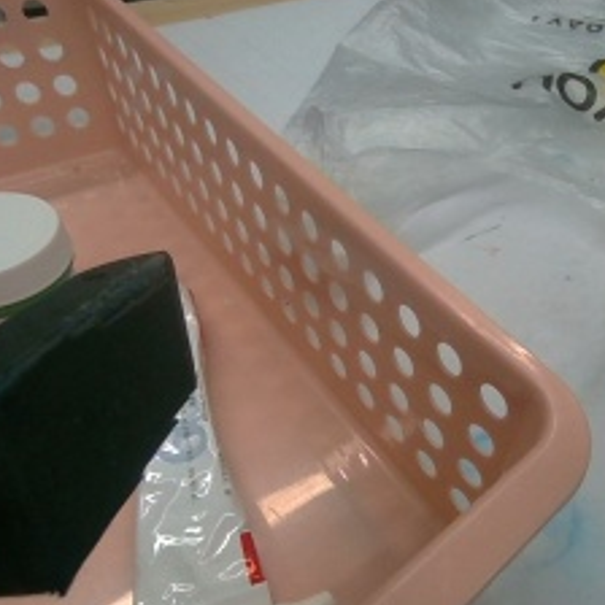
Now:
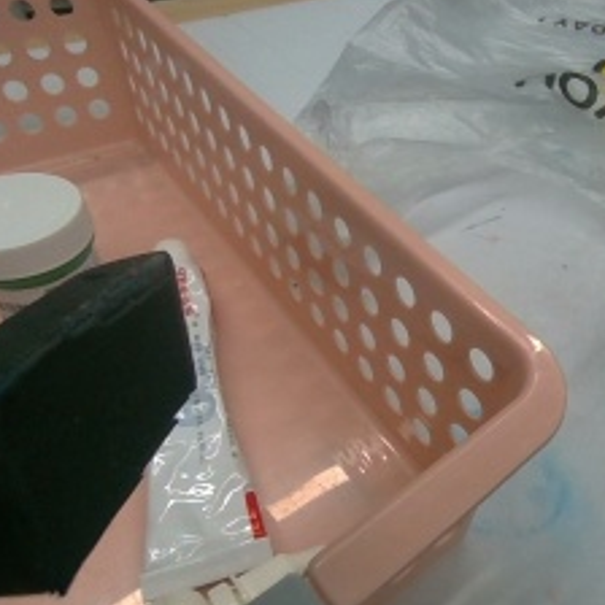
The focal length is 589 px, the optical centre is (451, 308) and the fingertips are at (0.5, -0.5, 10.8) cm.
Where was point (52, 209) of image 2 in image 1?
[27, 232]
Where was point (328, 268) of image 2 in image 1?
[324, 291]
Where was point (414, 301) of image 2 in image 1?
[419, 331]
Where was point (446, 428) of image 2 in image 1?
[455, 462]
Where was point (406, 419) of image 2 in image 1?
[410, 451]
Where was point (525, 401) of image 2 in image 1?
[547, 447]
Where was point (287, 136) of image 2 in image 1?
[277, 151]
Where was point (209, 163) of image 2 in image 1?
[195, 176]
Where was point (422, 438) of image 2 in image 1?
[428, 471]
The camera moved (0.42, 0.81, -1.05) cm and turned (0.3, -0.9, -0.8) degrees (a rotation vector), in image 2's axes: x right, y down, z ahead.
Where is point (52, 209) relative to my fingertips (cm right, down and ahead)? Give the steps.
In image 1: (27, 232)
Lens distortion: small
Without the rotation = (27, 232) rotated by (-0.3, 0.9, 0.8) degrees = (42, 230)
Disparity in y = 230 - 209 = 21 px
Pixels from centre = 230 - 308 = -78 px
Depth = (focal length × move down - pixels from centre × move ahead) / disparity = (589 × 0.81 - (-78) × (-1.05)) / 21 = (477.09 - 81.9) / 21 = 395.19 / 21 = 18.8 cm
Right of the camera ≈ -12.9 cm
Down from the camera ≈ -3.2 cm
Offset = (right, down, depth) - fingertips = (-12.9, -3.2, 18.8) - (0.5, -0.5, 10.8) = (-13.4, -2.7, 8.0) cm
If I closed now, would that point be between the fingertips? no
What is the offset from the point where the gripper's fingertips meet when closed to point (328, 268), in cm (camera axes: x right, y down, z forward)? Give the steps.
In image 1: (324, 291)
Lens distortion: small
Without the rotation = (324, 291) rotated by (-0.3, 0.9, 0.8) degrees = (334, 292)
Disparity in y = 292 - 268 = 24 px
Pixels from centre = 292 - 308 = -16 px
Depth = (focal length × move down - pixels from centre × move ahead) / disparity = (589 × 0.81 - (-16) × (-1.05)) / 24 = (477.09 - 16.8) / 24 = 460.29 / 24 = 19.2 cm
Right of the camera = (x - centre x) × depth / focal length = (328 - 451) × 19.2 / 589 = -4.0 cm
Down from the camera = (y - centre y) × depth / focal length = (268 - 308) × 19.2 / 589 = -1.3 cm
Offset = (right, down, depth) - fingertips = (-4.0, -1.3, 19.2) - (0.5, -0.5, 10.8) = (-4.5, -0.8, 8.4) cm
If I closed now, would that point be between the fingertips? no
